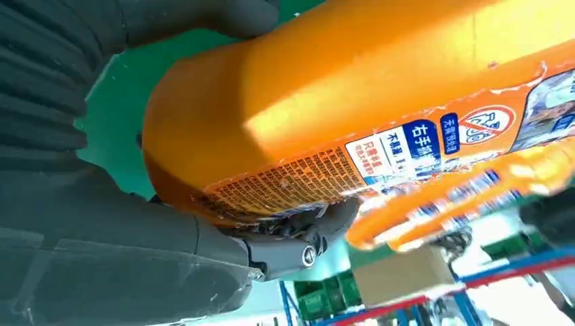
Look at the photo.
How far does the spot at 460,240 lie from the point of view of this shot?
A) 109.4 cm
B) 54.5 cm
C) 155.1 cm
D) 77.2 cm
D
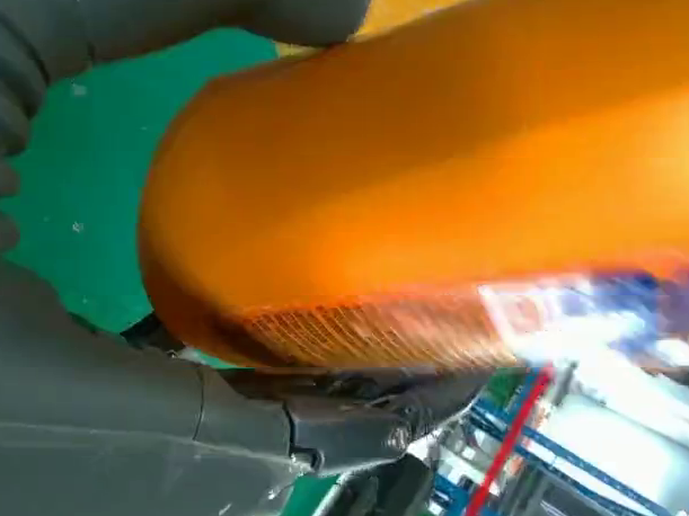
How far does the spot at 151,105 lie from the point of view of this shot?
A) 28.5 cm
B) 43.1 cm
A
